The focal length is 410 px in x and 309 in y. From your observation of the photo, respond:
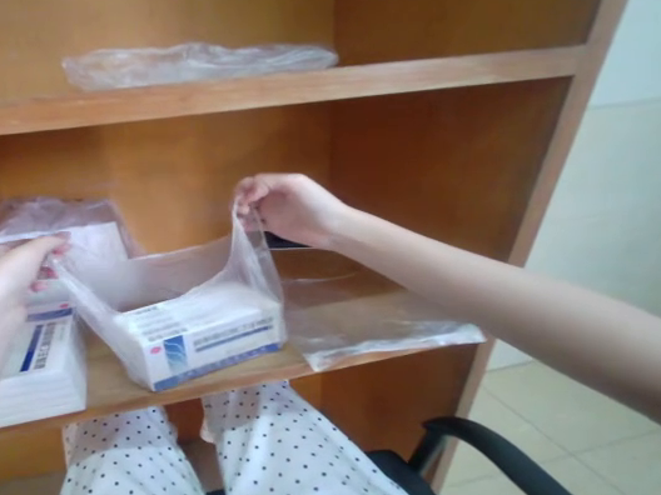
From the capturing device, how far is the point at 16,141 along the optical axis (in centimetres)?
46.2

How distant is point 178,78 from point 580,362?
379 millimetres

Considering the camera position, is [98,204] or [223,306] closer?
[223,306]

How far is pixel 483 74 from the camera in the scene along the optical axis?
329 millimetres

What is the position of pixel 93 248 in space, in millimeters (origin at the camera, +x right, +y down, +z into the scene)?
(-282, 1, 440)

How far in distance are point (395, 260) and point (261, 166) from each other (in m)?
0.412

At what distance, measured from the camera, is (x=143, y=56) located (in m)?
0.300

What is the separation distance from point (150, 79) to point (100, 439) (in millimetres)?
523

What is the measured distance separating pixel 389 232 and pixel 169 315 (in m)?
0.220

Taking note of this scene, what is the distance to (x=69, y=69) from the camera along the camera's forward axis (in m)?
0.299

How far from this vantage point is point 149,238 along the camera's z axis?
617 mm

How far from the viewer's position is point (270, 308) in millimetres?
396

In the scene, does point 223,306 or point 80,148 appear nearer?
point 223,306

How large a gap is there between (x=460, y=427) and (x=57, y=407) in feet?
1.293

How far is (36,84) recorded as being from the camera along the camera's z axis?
0.455 metres

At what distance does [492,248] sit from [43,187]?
0.565 m

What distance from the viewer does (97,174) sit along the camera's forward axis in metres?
0.535

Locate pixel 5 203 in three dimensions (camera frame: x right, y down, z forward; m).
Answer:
(-0.423, -0.082, 0.448)

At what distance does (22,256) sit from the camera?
23.0 centimetres

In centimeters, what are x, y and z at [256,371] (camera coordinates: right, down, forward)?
(-7.2, 16.5, 40.1)
